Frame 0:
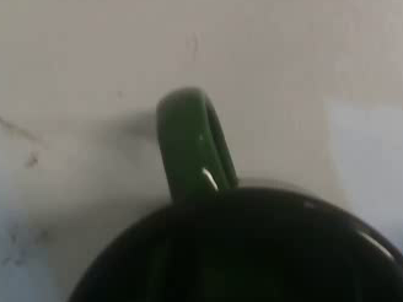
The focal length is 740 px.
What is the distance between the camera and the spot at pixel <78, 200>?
Close to 24.1 cm.
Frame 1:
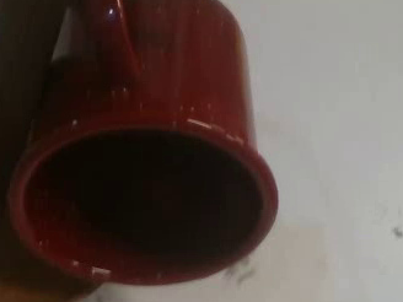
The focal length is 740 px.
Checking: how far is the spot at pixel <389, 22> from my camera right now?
It's about 54.1 cm away.
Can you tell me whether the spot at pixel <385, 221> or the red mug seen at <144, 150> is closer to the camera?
The red mug seen at <144, 150> is closer to the camera.
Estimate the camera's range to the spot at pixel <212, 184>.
It's about 31.7 cm away.
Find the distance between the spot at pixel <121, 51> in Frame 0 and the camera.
Somewhere near 23.6 cm.
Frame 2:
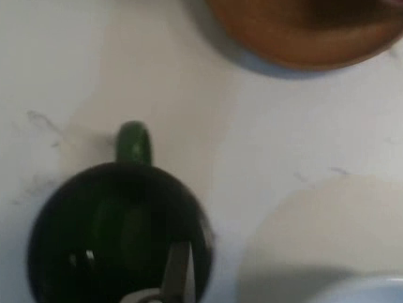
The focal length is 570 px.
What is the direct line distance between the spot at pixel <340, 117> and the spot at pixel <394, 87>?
Close to 3.8 cm.
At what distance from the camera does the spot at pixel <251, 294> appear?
34.4 cm, roughly.
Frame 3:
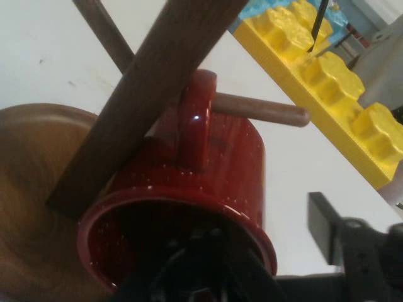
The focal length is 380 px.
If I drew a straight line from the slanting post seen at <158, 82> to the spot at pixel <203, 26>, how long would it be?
Roughly 3.2 cm.
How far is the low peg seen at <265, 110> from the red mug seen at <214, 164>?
Straight line: 3.5 cm.
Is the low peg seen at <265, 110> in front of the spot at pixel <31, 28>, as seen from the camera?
Yep
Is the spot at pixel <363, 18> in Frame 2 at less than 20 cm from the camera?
Nope
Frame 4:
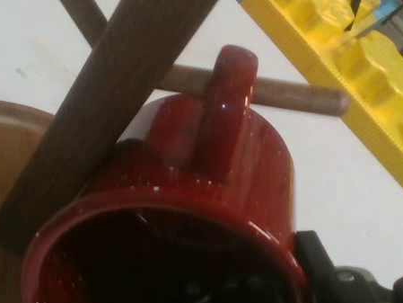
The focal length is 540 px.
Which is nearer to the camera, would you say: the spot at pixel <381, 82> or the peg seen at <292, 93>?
Should be the peg seen at <292, 93>.
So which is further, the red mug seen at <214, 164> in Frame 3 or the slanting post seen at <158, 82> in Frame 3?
The red mug is farther.
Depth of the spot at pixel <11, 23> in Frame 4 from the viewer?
Close to 35.6 cm.
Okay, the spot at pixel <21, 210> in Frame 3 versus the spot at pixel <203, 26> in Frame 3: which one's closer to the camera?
Closer: the spot at pixel <203, 26> in Frame 3
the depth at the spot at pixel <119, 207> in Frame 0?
About 24.1 cm from the camera.
